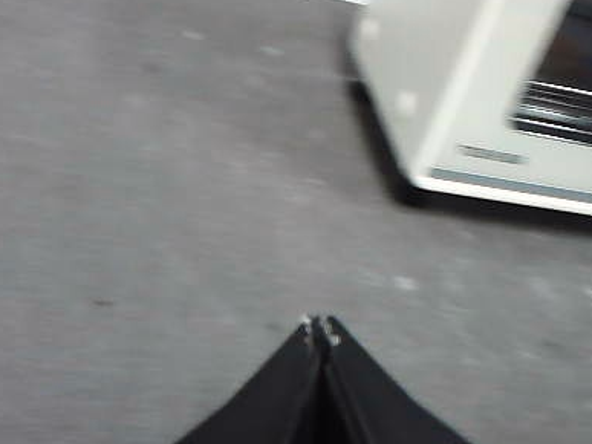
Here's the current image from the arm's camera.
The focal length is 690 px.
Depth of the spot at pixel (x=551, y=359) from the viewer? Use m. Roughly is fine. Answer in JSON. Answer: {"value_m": 0.34}
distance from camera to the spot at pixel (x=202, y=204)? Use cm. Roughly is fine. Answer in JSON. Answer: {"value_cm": 38}
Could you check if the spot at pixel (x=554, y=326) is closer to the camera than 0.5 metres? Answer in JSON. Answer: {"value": true}
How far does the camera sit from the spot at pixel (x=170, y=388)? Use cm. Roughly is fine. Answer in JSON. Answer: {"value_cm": 27}
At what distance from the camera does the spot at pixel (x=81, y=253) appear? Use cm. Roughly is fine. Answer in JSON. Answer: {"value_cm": 32}
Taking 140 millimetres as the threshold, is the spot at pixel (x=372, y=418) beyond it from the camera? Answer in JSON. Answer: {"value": false}
